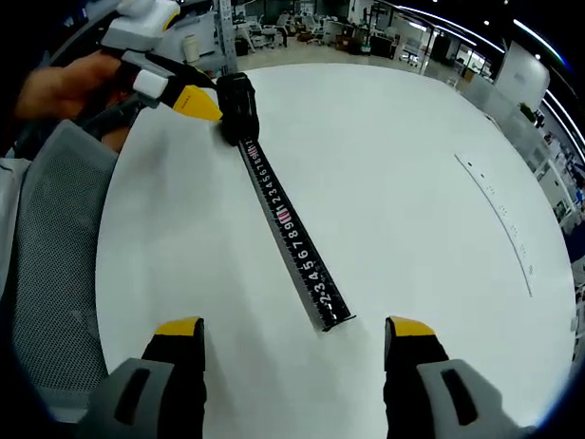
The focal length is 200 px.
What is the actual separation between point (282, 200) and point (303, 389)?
0.167 metres

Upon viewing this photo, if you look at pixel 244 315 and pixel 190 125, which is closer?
pixel 244 315

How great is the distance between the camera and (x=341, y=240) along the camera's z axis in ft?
0.583

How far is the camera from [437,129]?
29.6cm

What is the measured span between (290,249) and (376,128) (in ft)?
0.786

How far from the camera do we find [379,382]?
0.113 meters

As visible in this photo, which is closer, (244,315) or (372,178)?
(244,315)

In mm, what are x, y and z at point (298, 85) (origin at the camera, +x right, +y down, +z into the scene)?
(11, -274, 346)

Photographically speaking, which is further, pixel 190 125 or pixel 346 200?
pixel 190 125

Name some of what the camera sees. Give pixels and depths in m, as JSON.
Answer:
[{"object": "case", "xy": [237, 104], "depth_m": 0.200}, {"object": "blade", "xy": [283, 214], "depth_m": 0.180}]

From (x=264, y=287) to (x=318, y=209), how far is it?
0.090 meters

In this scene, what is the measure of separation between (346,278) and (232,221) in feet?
0.384

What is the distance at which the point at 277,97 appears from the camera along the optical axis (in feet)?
1.038

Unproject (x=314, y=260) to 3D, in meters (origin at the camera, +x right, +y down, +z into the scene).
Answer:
(0.017, 0.032, 0.154)

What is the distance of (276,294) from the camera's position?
15.4 centimetres

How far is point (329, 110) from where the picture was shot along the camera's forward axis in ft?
0.958

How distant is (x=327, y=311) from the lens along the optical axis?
0.134 m

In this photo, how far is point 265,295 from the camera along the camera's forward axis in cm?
15.4
